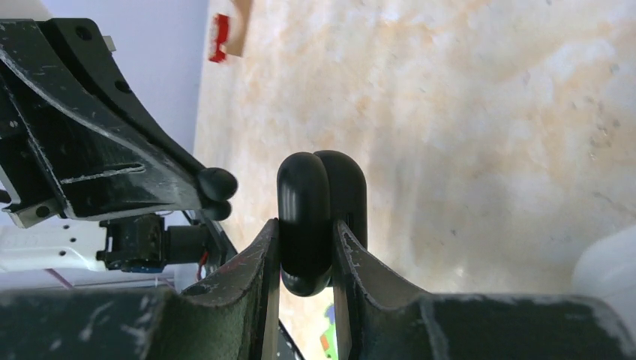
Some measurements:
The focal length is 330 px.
camera range to the surface at (x=388, y=198): 194 mm
the surface at (x=590, y=107) distance from viewpoint: 110 mm
the surface at (x=50, y=139) camera distance: 162 mm
the surface at (x=433, y=148) camera depth: 167 mm
